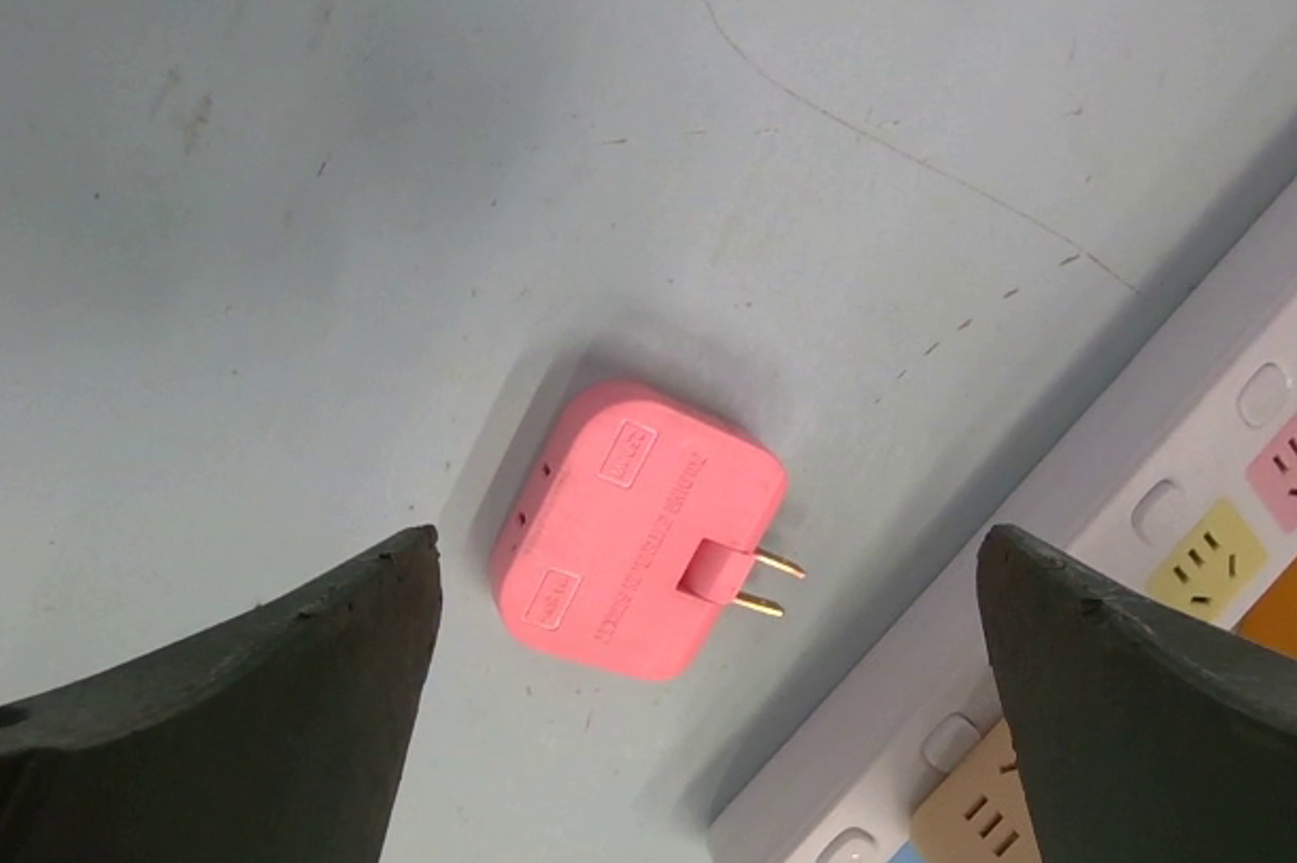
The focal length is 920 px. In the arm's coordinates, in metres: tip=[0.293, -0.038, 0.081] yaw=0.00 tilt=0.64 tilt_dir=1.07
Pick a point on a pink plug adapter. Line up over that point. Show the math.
Pink plug adapter: pixel (626, 555)
Going straight down, the gripper lands at: (621, 443)
Offset right in the image ≈ 0.000 m
Offset up in the image ≈ -0.028 m
Image right, in the arm's axes = (cos(yaw), sin(yaw)) = (cos(0.00), sin(0.00)) = (1.000, 0.000)
Image up, in the arm's axes = (-sin(yaw), cos(yaw)) = (0.000, 1.000)
Move = offset right · image right + offset up · image up = 0.000 · (1.000, 0.000) + (-0.028) · (0.000, 1.000) = (0.000, -0.028) m
New position = tip + move = (0.293, -0.038) + (0.000, -0.028) = (0.293, -0.066) m
Distance to move = √(0.000² + (-0.028)²) = 0.028 m
Lined up already (within 0.02 m)? 0.028 ≥ 0.02, so no
